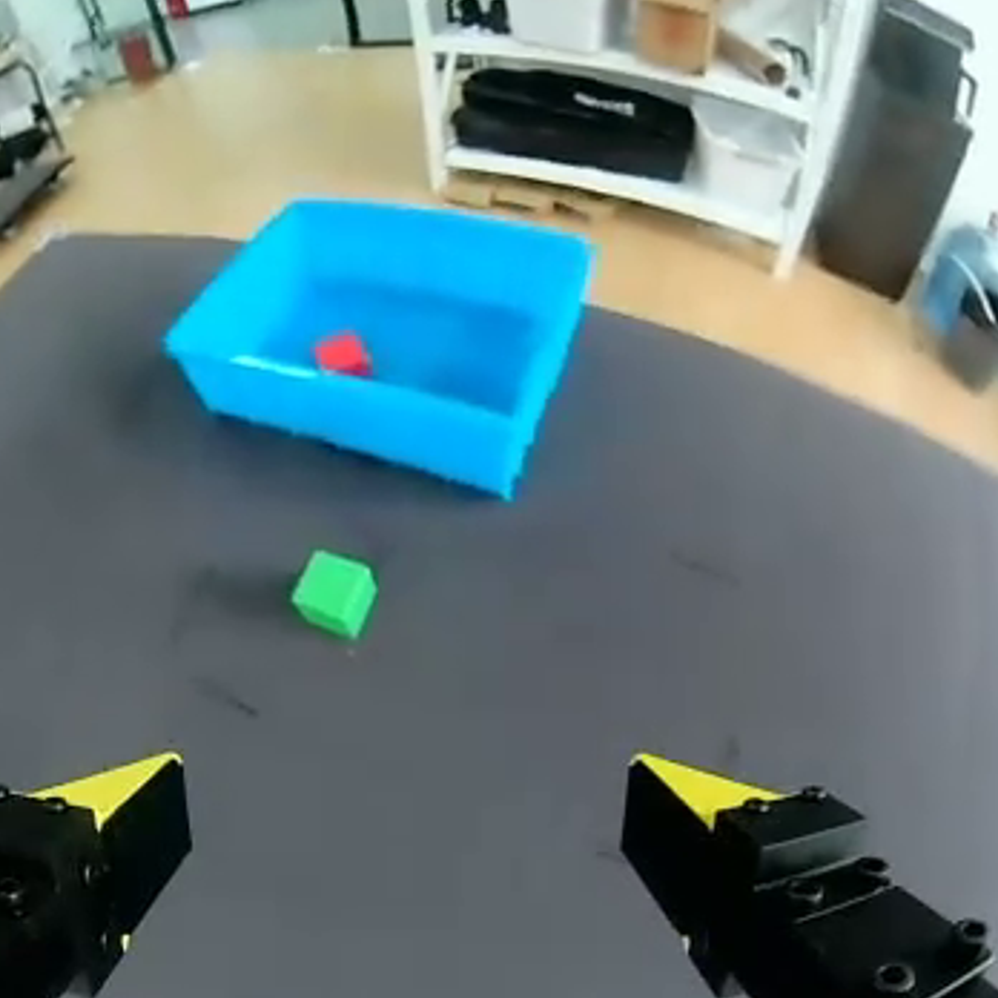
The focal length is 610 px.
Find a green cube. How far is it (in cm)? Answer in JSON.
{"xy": [336, 592], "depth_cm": 29.8}
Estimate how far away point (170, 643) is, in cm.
32.2
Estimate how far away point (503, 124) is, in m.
1.44
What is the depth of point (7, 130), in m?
2.15
